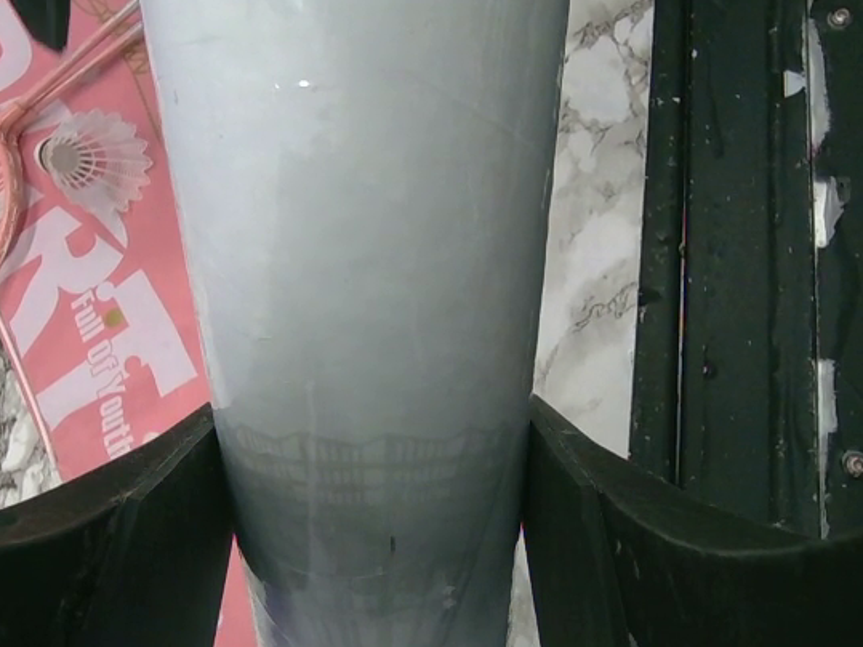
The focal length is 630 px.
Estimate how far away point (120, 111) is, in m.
0.43
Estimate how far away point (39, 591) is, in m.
0.06
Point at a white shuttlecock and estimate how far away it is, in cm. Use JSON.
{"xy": [93, 156], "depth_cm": 42.5}
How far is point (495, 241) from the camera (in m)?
0.09
